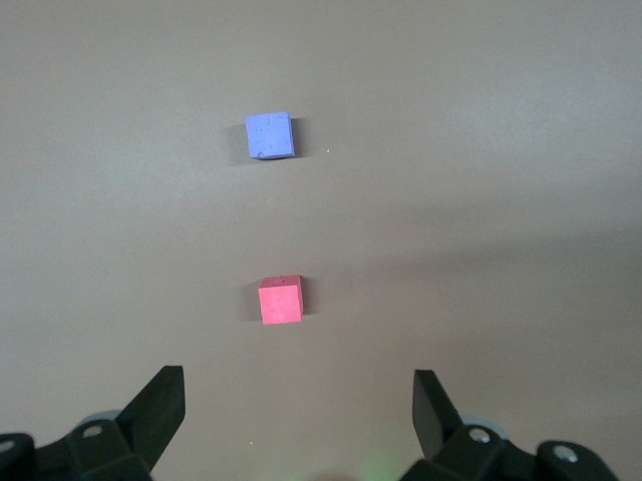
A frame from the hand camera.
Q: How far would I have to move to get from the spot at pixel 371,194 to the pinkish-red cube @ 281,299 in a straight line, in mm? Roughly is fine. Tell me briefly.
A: It comes to 218 mm.
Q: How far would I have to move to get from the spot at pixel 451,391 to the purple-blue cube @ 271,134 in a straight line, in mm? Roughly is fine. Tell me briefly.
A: It comes to 529 mm.
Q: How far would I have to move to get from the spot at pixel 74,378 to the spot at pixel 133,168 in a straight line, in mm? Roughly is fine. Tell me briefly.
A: It comes to 383 mm.
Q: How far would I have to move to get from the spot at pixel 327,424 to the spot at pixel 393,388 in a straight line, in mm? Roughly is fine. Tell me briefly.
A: It comes to 135 mm.
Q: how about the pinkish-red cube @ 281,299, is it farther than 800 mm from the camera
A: Nope.
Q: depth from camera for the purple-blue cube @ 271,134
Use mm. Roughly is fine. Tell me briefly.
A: About 552 mm from the camera.
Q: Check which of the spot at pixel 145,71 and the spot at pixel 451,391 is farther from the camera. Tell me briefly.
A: It's the spot at pixel 451,391.
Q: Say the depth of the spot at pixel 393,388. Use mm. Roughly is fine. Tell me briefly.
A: Roughly 680 mm.
